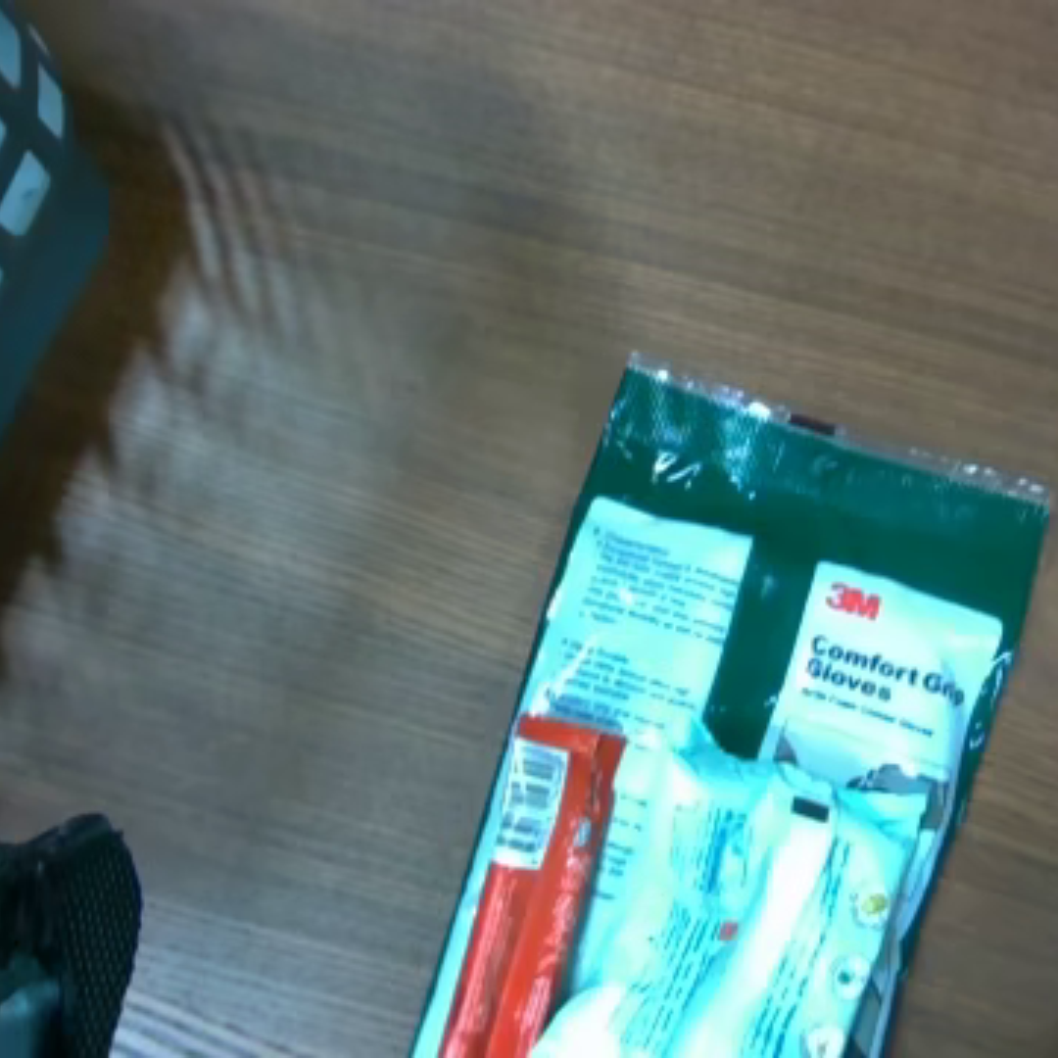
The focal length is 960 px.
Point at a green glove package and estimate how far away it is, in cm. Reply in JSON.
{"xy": [794, 589], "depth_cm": 29.6}
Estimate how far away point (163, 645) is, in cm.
29.0
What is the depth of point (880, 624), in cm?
29.5
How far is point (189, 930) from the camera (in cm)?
27.6
